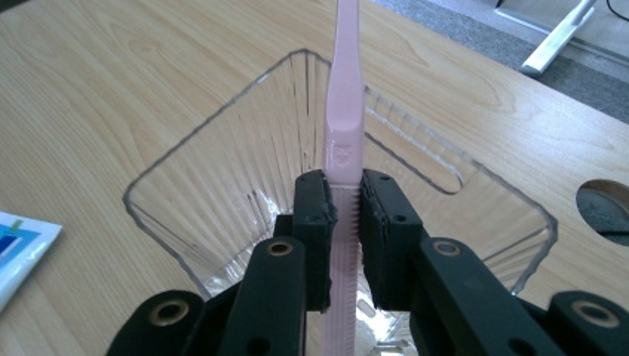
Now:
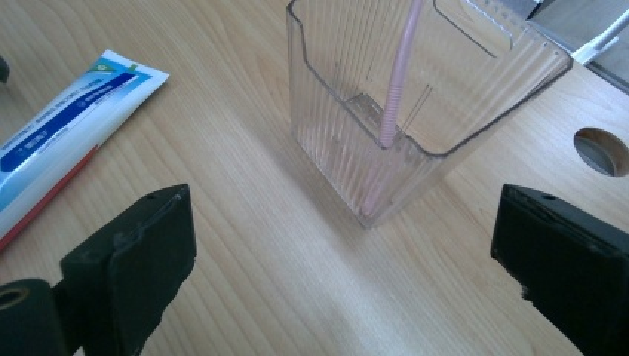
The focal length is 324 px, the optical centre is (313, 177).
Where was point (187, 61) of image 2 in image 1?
[89, 196]
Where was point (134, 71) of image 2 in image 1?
[17, 232]
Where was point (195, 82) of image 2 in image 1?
[98, 224]
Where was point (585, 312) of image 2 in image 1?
on the gripper
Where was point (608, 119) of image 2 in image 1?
[613, 163]
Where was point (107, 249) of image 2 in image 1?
on the gripper
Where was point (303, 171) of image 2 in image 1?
hidden
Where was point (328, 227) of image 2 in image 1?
out of view
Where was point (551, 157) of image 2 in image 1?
hidden
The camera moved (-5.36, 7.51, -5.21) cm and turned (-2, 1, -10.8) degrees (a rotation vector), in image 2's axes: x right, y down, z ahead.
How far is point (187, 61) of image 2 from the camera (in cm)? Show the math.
Same point in image 1: (89, 196)
Lens distortion: small
Without the rotation = (89, 196) rotated by (2, -1, 10.8) degrees = (82, 142)
Parallax in x = 82 − 187 = -105 px
Pixels from centre = 82 − 313 = -231 px
Depth = (focal length × move right − pixels from centre × move ahead) / parallax = (324 × (-5.36) − (-231) × (-5.21)) / (-105) = (-1736.64 − 1203.51) / (-105) = -2940.15 / (-105) = 28.0 cm
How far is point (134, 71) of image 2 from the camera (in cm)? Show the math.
Same point in image 1: (17, 232)
Lens distortion: small
Without the rotation = (17, 232) rotated by (2, -1, 10.8) degrees = (3, 164)
Parallax in x = 3 − 134 = -131 px
Pixels from centre = 3 − 313 = -310 px
Depth = (focal length × move right − pixels from centre × move ahead) / parallax = (324 × (-5.36) − (-310) × (-5.21)) / (-131) = (-1736.64 − 1615.1) / (-131) = -3351.74 / (-131) = 25.6 cm
